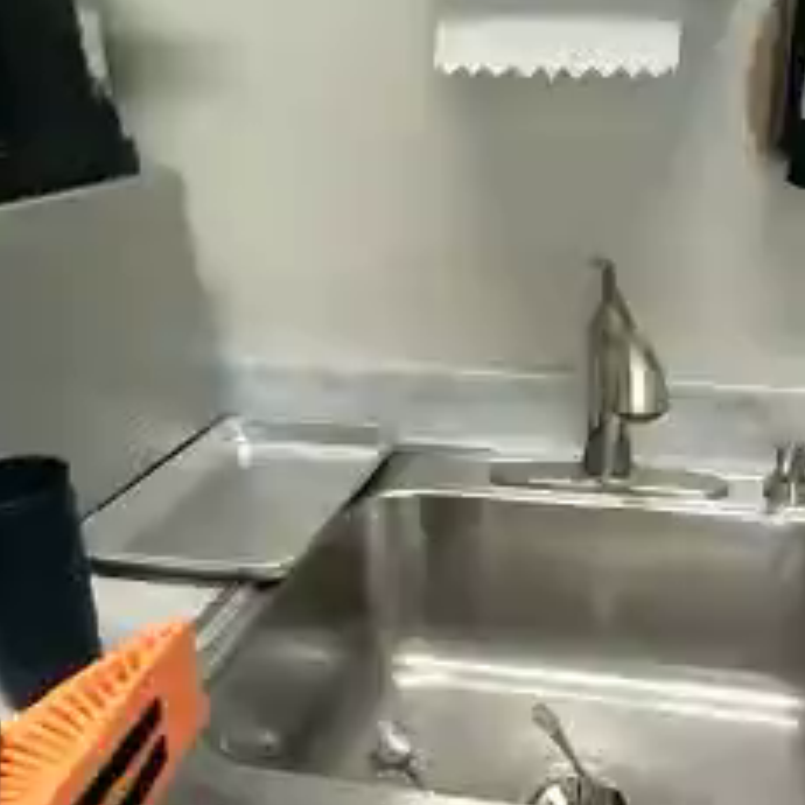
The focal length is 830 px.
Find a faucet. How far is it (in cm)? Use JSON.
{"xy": [624, 386], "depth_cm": 83.3}
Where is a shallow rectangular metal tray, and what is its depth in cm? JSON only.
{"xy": [236, 502], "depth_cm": 87.7}
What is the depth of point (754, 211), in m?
0.879
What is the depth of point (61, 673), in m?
0.591
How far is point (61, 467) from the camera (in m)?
0.582
